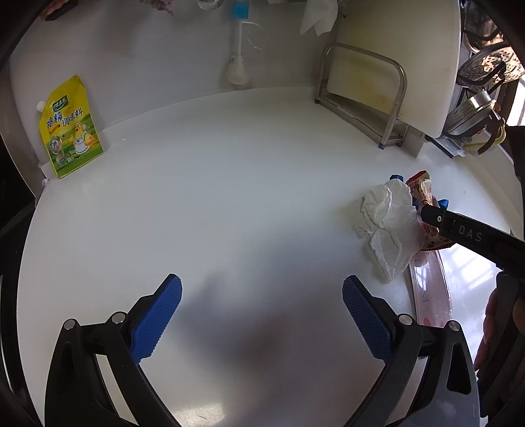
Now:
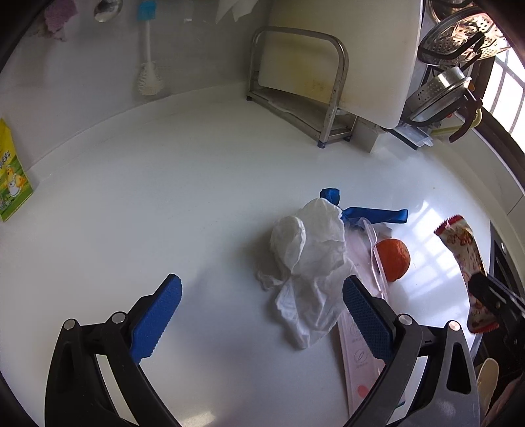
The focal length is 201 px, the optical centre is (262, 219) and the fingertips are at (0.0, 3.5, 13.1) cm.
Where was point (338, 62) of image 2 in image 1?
[399, 82]
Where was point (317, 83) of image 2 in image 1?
[380, 97]
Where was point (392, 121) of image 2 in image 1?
[436, 132]
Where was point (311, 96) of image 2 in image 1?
[375, 106]
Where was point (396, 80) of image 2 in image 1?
[439, 100]
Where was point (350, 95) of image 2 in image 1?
[405, 109]
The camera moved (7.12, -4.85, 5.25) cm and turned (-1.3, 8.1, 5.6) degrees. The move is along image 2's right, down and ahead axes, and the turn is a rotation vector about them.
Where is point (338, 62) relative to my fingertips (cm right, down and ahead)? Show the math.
In image 1: (399, 82)
Lens distortion: too large to triangulate
Depth ≈ 18.4 cm
Right of the camera ≈ 9.6 cm
Down from the camera ≈ -19.9 cm
From the fingertips = (right, down, depth) - fingertips = (9.6, -19.9, 18.4) - (0.0, 3.5, 13.1) = (9.6, -23.4, 5.3) cm
Is that point where the fingertips would close? no
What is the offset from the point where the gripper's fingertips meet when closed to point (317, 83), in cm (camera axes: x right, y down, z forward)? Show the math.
In image 1: (380, 97)
Lens distortion: too large to triangulate
Depth ≈ 23.2 cm
Right of the camera ≈ 7.9 cm
Down from the camera ≈ -19.5 cm
From the fingertips = (right, down, depth) - fingertips = (7.9, -19.5, 23.2) - (0.0, 3.5, 13.1) = (7.9, -23.0, 10.1) cm
Is that point where the fingertips would close? no
